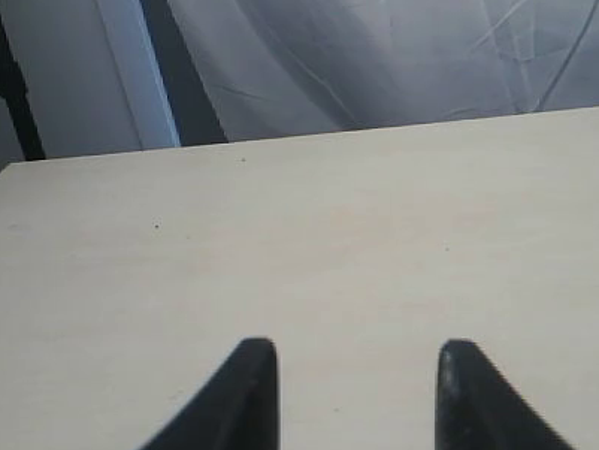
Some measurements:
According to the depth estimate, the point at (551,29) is 29.7 in from the camera.
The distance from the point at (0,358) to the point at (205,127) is 23.8 in.
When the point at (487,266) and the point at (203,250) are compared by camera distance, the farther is the point at (203,250).
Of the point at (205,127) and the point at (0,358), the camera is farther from the point at (205,127).
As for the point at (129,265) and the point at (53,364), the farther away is the point at (129,265).
